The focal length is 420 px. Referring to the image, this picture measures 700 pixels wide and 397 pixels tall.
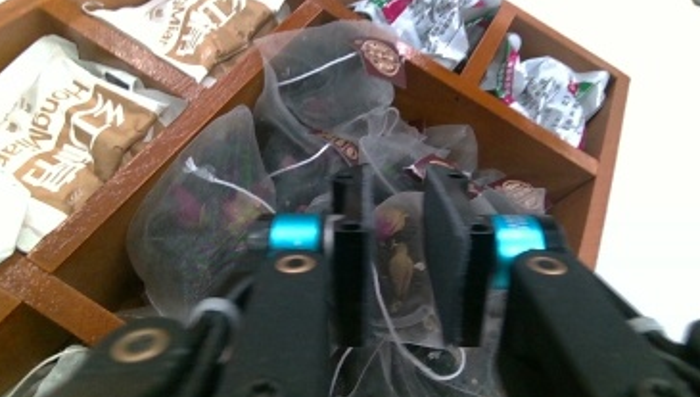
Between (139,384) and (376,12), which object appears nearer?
(139,384)

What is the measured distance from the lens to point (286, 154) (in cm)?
13.3

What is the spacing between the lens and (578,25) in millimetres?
288

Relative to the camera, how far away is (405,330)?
102 mm

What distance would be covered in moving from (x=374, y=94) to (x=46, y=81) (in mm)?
97

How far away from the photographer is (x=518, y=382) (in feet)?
0.232

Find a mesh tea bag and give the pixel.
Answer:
[399, 261]

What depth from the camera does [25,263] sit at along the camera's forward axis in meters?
0.093

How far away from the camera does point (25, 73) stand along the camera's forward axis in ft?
0.396

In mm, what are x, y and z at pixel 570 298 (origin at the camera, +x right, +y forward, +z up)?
(34, 64, -16)

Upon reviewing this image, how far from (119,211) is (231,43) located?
68 mm

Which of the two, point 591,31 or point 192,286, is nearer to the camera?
point 192,286

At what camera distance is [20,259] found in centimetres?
9.3

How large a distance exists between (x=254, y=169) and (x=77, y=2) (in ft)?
0.257

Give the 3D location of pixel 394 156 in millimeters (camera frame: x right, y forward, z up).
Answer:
(14, 130, 13)

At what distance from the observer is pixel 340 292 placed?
8.3cm

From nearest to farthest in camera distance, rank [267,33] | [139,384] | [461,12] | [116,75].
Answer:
[139,384]
[116,75]
[267,33]
[461,12]

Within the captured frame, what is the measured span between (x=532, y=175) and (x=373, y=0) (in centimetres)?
9.3
